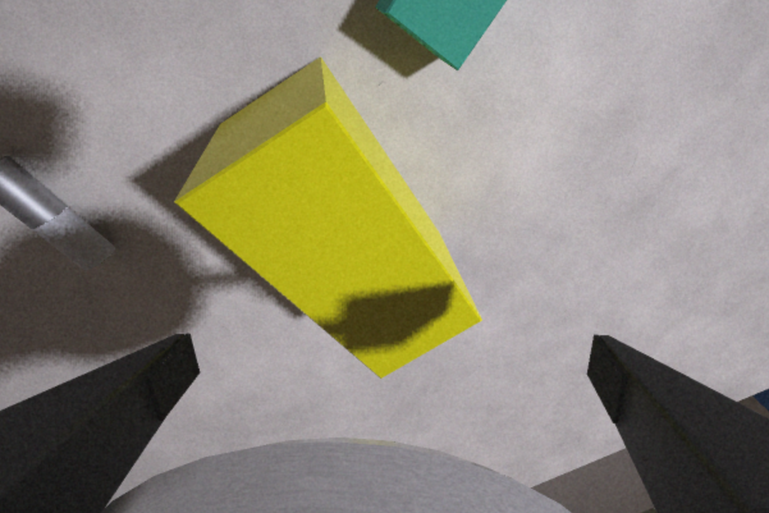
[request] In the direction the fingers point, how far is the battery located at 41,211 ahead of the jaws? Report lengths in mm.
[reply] about 54 millimeters
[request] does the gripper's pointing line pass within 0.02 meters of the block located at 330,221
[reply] no
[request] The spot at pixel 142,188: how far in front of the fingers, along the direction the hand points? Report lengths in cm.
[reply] about 7.4 centimeters
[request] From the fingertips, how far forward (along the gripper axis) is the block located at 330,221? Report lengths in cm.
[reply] about 2.4 centimeters
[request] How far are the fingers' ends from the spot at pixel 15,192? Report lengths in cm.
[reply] about 15.6 centimeters
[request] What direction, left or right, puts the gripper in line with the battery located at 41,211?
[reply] left
